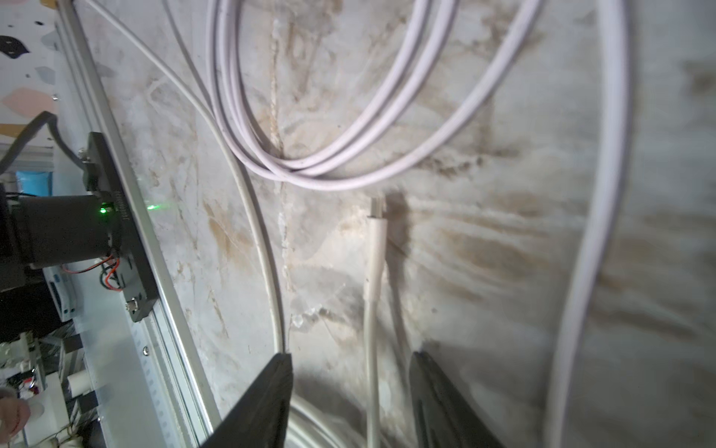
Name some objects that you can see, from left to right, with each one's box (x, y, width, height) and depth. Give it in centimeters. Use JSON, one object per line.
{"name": "coiled white cable", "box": [206, 0, 223, 169], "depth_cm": 13.5}
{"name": "white charging cable", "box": [364, 197, 23, 251], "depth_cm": 9.1}
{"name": "coiled white cable", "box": [543, 0, 87, 448], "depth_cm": 5.8}

